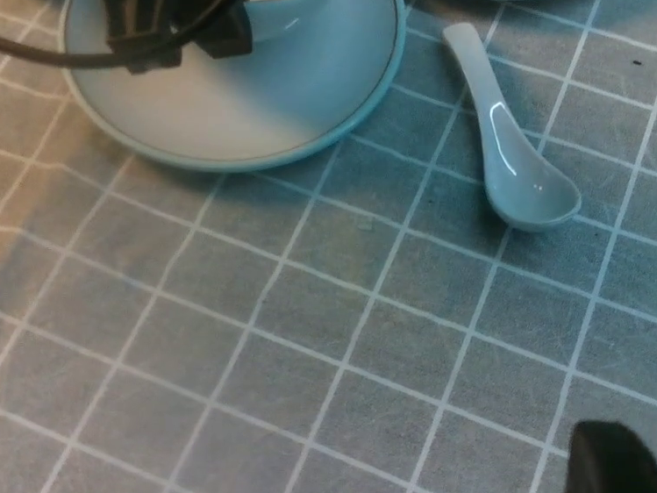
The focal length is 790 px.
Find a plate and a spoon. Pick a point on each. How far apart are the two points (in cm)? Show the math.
Plate: at (237, 113), depth ≈ 41.2 cm
Spoon: at (533, 194), depth ≈ 38.6 cm
Gap across the image ≈ 15.5 cm
Depth gap = 41.2 − 38.6 = 2.6 cm
Total distance = √(gap across the image² + depth gap²) = √(15.5² + 2.6²) = 15.7 cm
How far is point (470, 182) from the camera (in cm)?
40.6
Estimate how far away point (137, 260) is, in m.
0.387
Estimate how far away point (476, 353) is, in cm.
36.9
